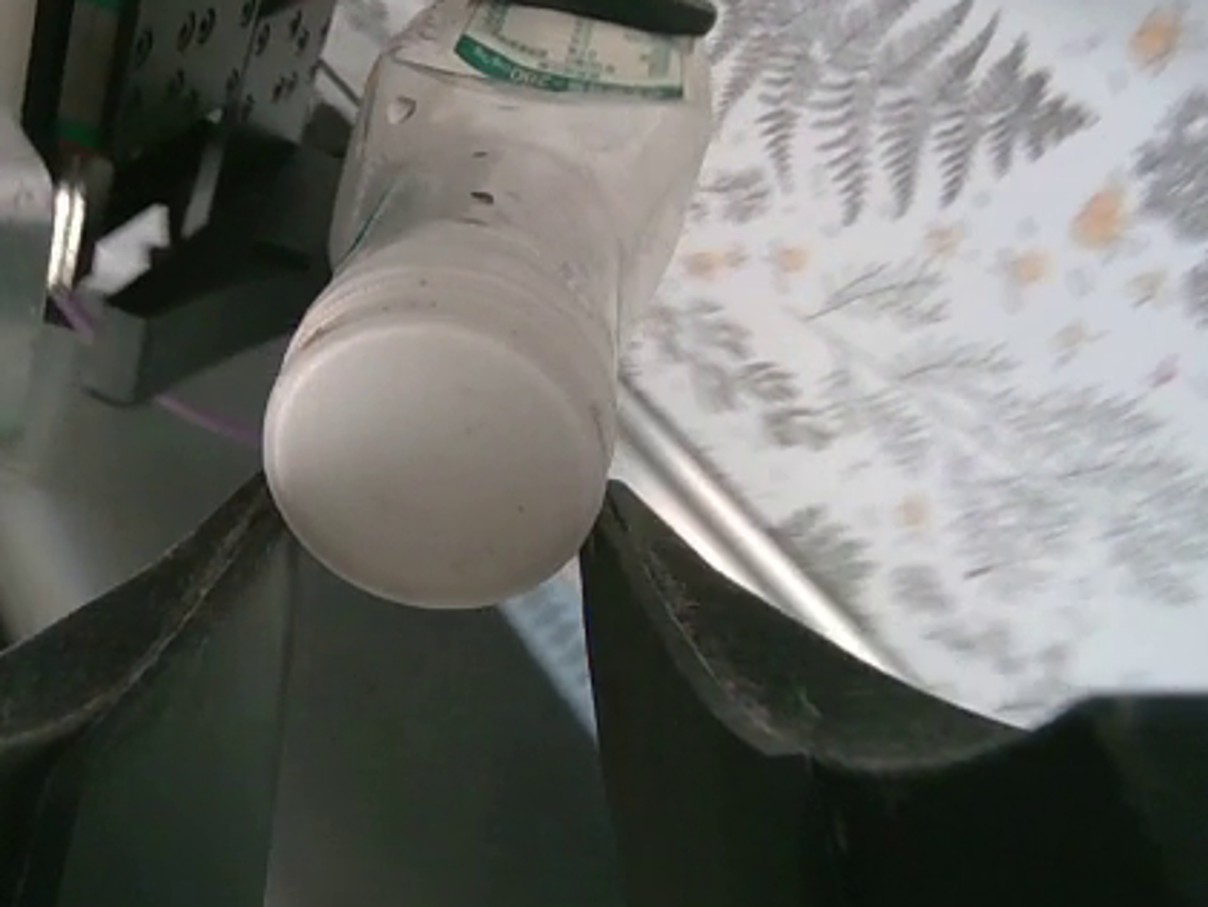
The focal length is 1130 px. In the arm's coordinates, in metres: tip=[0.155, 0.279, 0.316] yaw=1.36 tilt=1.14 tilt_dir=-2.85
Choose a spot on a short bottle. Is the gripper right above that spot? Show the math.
Short bottle: at (535, 139)
Where the gripper would land: (1136, 449)
Error right in the image ≈ -0.014 m
Error up in the image ≈ 0.055 m
Image right, in the arm's axes = (cos(yaw), sin(yaw)) = (cos(1.36), sin(1.36)) = (0.209, 0.978)
Image up, in the arm's axes = (-sin(yaw), cos(yaw)) = (-0.978, 0.209)
Move = error right · image right + error up · image up = -0.014 · (0.209, 0.978) + 0.055 · (-0.978, 0.209) = (-0.057, -0.002) m
New position = tip + move = (0.155, 0.279) + (-0.057, -0.002) = (0.098, 0.277) m
Length of the move = √((-0.057)² + (-0.002)²) = 0.057 m
Lined up (within 0.02 m)? 0.057 ≥ 0.02, so no
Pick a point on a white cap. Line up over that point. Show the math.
White cap: at (437, 437)
Where the gripper would land: (1136, 449)
Error right in the image ≈ 0.023 m (as if seen from straight overhead; perspective puts the point's pixel left of the landing spot)
Error up in the image ≈ 0.009 m
Image right, in the arm's axes = (cos(yaw), sin(yaw)) = (cos(1.36), sin(1.36)) = (0.209, 0.978)
Image up, in the arm's axes = (-sin(yaw), cos(yaw)) = (-0.978, 0.209)
Move = error right · image right + error up · image up = 0.023 · (0.209, 0.978) + 0.009 · (-0.978, 0.209) = (-0.004, 0.024) m
New position = tip + move = (0.155, 0.279) + (-0.004, 0.024) = (0.151, 0.303) m
Length of the move = √((-0.004)² + 0.024²) = 0.024 m
Lined up before the move (within 0.02 m)? 0.024 ≥ 0.02, so no
